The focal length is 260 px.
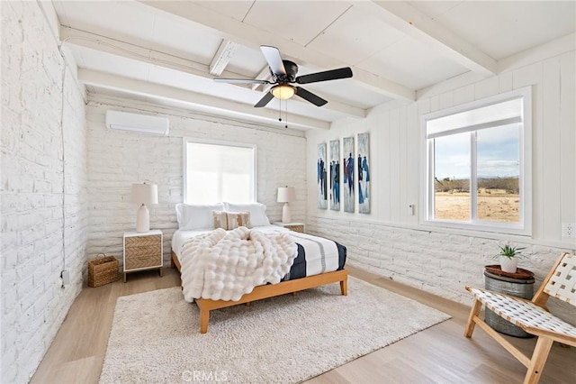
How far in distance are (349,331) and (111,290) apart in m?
2.78

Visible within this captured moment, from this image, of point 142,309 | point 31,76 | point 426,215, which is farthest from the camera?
point 426,215

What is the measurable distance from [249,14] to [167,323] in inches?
106

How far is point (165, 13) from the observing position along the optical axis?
5.79 feet

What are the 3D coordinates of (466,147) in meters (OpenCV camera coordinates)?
(2.08, -0.52, 3.00)

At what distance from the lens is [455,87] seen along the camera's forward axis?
118 inches

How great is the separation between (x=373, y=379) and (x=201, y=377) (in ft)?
3.65

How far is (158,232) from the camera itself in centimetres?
365

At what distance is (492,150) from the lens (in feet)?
9.10

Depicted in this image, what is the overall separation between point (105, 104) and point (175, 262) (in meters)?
2.46

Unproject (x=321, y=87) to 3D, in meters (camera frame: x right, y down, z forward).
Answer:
(0.44, -1.36, 3.37)

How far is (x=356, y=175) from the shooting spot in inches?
167

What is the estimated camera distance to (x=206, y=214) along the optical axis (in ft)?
13.1

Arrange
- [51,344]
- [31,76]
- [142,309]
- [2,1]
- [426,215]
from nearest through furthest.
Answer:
[2,1]
[31,76]
[51,344]
[142,309]
[426,215]

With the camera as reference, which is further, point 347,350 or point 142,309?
point 142,309

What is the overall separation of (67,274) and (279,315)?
78.5 inches

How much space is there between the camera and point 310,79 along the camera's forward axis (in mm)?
2287

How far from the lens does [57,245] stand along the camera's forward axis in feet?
7.21

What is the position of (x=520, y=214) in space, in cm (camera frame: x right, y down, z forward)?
(229, 22, 254)

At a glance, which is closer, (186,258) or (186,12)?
(186,12)

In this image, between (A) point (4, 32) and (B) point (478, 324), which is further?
(B) point (478, 324)

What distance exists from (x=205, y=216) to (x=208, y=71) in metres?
2.10

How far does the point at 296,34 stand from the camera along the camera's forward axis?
2227 mm
